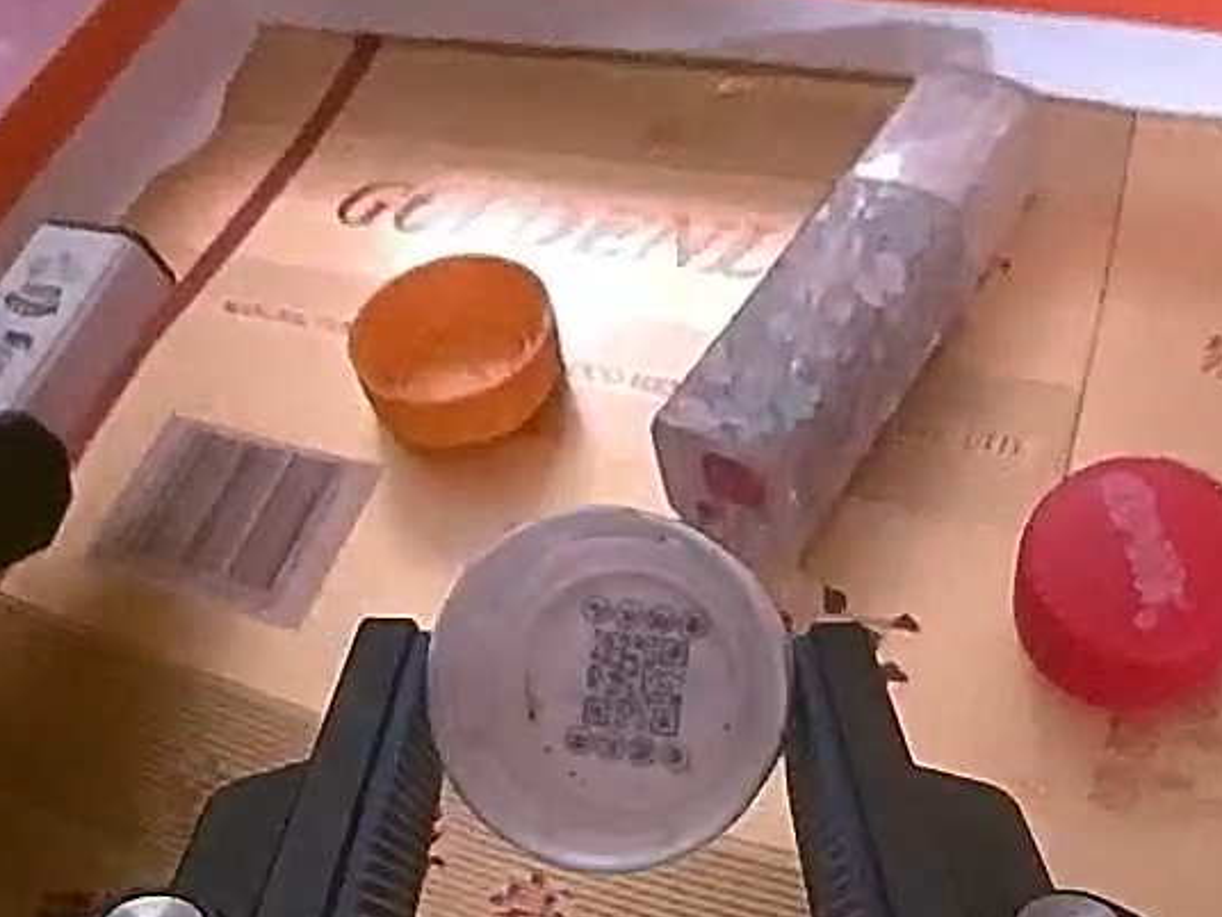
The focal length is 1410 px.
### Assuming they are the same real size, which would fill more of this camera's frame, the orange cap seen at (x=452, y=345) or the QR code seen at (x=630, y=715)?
the QR code

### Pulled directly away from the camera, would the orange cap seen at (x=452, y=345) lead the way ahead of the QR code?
yes

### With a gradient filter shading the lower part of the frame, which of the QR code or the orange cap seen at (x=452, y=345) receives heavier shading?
the QR code

